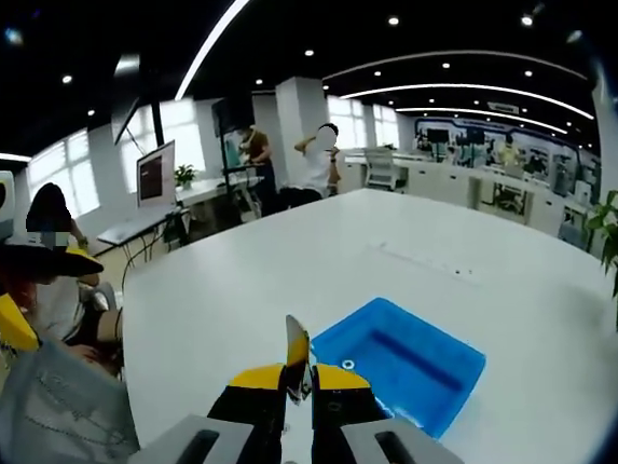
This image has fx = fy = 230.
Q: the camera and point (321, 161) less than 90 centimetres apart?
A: no
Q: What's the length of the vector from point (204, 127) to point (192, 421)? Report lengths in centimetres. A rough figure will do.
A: 459
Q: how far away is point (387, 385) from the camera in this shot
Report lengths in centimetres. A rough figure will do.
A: 21
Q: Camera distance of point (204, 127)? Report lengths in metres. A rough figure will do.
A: 3.67
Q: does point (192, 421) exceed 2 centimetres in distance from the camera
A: yes
